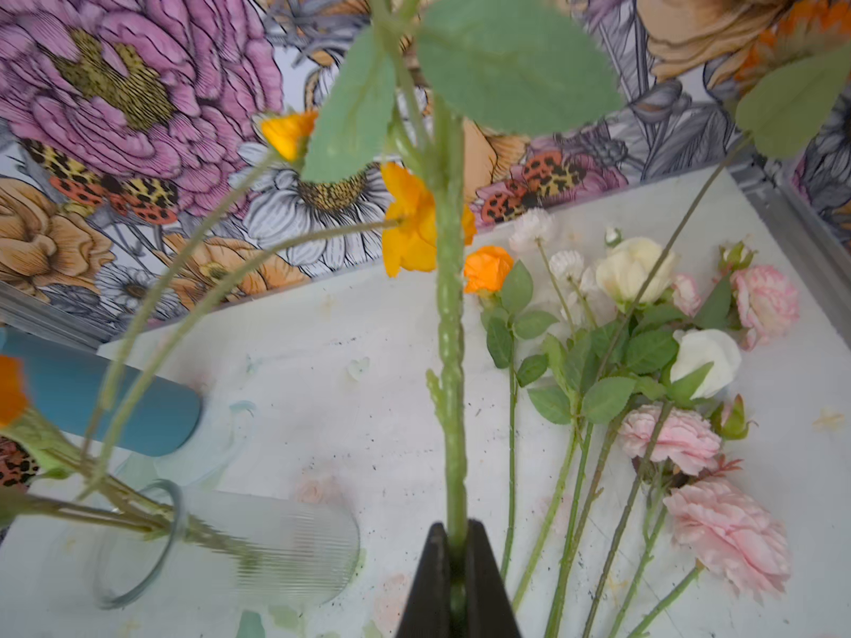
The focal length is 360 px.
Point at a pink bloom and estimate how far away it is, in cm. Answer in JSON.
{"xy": [734, 537], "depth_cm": 24.8}
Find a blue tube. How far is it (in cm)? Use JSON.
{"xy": [64, 373], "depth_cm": 39.4}
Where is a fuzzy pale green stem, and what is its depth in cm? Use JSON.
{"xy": [252, 264], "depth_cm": 57.4}
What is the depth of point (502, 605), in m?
0.066
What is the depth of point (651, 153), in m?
0.491
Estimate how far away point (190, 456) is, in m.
0.500
